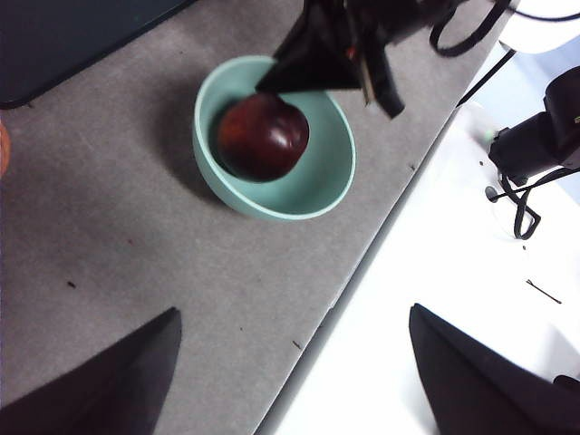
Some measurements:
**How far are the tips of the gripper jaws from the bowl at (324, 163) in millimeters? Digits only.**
216

